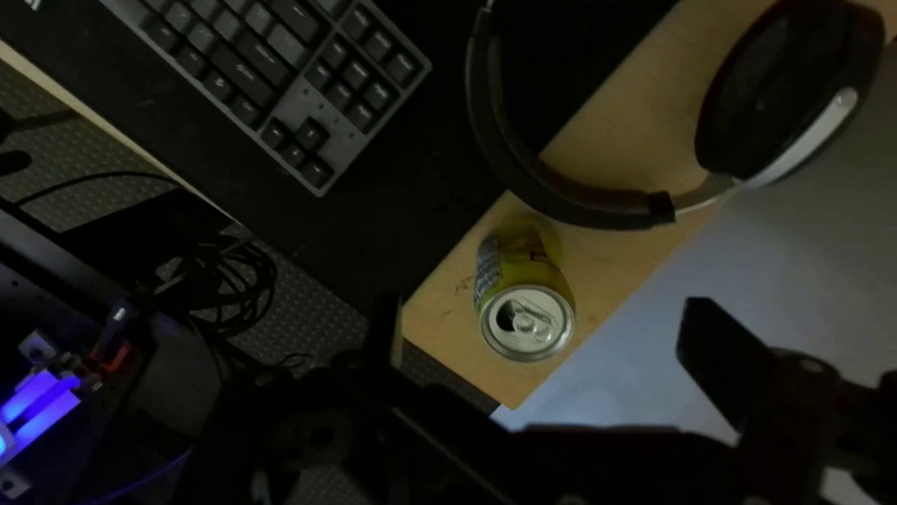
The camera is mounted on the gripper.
Edge to edge, the can spans 2.2 inches.
Of the can and the keyboard, the camera is closer to the can.
